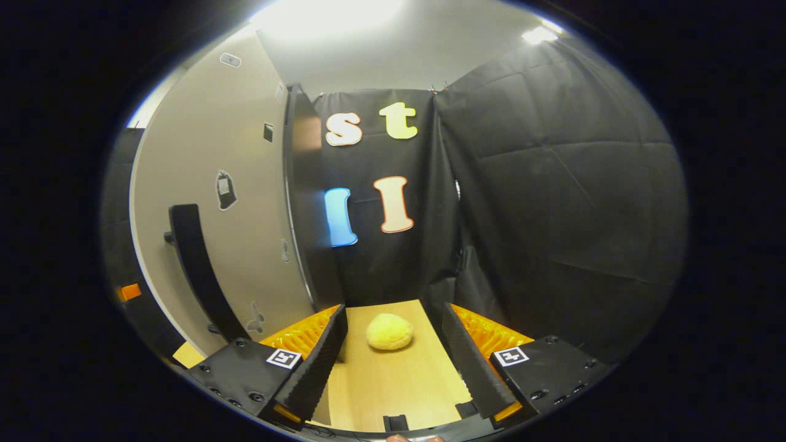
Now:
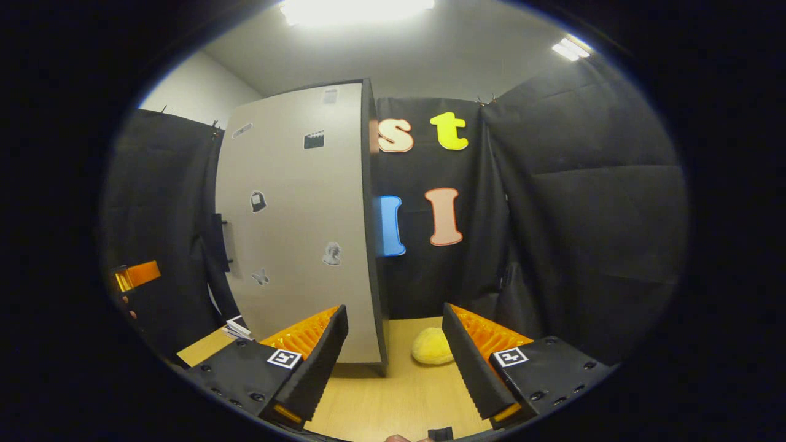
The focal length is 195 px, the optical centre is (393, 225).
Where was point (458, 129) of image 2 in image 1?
[408, 118]
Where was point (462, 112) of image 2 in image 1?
[413, 101]
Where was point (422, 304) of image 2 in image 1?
[376, 291]
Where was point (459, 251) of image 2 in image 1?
[411, 237]
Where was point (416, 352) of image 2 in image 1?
[369, 337]
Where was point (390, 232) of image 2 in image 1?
[339, 223]
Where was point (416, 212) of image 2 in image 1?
[365, 201]
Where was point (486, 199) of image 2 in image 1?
[435, 186]
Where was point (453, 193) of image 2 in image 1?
[402, 181]
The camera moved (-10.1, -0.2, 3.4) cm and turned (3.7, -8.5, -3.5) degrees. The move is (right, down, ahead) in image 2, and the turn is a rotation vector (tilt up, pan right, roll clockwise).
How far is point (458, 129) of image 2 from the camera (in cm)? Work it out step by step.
Same point in image 1: (408, 118)
Lens distortion: too large to triangulate
Depth: about 93.8 cm
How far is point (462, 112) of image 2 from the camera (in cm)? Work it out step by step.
Same point in image 1: (413, 101)
Lens distortion: too large to triangulate
Depth: about 93.2 cm
